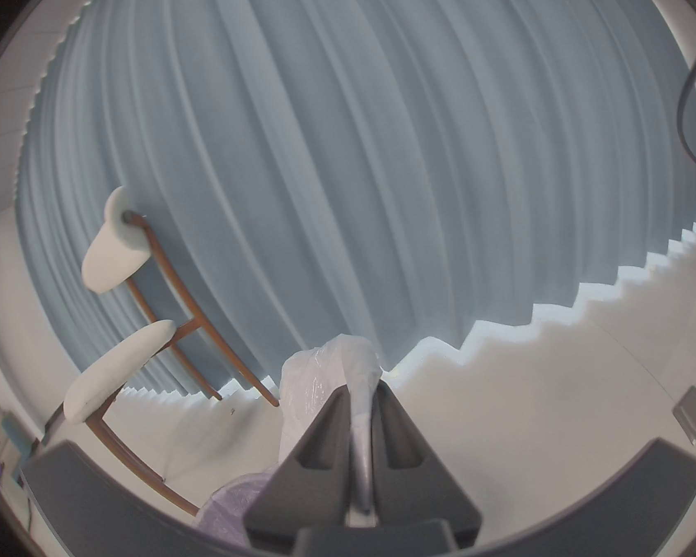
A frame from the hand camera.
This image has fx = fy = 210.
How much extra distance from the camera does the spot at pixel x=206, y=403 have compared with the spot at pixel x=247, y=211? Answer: 0.31 m, approximately.
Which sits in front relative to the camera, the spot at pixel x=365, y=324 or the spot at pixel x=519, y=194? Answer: The spot at pixel x=519, y=194 is the nearer one.
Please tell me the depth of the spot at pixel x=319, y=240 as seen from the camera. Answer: It's roughly 0.52 m from the lens.
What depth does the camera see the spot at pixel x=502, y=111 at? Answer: Maybe 0.30 m.
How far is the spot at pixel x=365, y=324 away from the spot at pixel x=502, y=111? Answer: Roughly 0.59 m.
